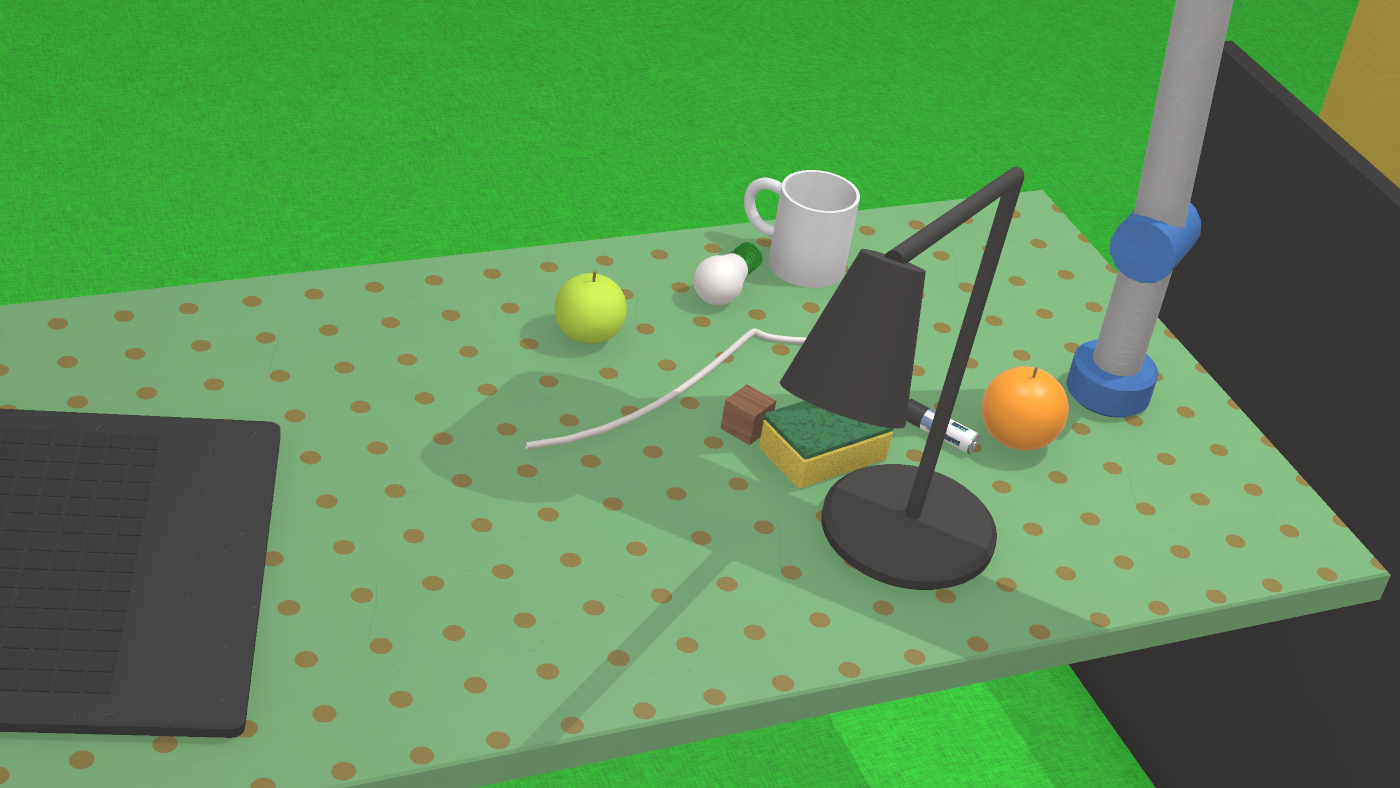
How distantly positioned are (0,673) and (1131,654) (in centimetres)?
132.2

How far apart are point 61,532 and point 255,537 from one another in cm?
13.3

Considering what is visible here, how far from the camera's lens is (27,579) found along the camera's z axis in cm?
141.6

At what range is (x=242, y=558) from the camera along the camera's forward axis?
4.789 feet

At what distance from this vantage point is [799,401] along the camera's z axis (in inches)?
67.15

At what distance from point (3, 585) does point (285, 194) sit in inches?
64.20

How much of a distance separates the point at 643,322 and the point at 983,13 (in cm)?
212.8

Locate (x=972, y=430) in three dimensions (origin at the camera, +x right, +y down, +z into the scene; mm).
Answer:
(219, 29, 1676)

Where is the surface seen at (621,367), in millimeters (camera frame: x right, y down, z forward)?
(-64, -22, 1712)

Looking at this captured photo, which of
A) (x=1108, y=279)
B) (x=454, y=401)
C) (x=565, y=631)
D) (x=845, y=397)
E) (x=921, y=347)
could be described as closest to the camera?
(x=845, y=397)

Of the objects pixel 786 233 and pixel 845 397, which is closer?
pixel 845 397

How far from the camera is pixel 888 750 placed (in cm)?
227.0

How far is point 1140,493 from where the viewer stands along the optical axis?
166.7 centimetres

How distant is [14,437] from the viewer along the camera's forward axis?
1.529 meters

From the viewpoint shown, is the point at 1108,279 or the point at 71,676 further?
the point at 1108,279

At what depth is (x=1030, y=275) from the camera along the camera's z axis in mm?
1900

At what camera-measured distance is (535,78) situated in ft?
10.944
